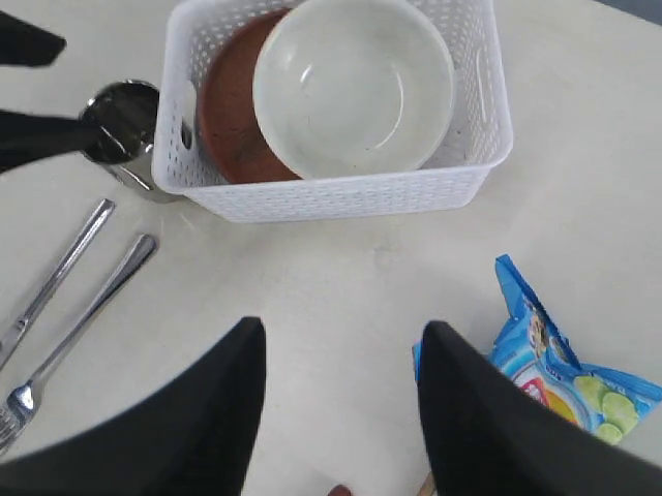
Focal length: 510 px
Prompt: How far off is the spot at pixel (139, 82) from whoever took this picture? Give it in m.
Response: 0.354 m

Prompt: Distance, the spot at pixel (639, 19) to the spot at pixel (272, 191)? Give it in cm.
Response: 32.4 cm

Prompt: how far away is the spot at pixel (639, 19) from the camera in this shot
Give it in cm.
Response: 40.3 cm

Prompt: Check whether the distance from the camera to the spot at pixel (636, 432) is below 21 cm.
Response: No

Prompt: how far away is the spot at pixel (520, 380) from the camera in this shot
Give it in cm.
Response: 26.0 cm

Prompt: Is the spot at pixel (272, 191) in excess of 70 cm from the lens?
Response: No

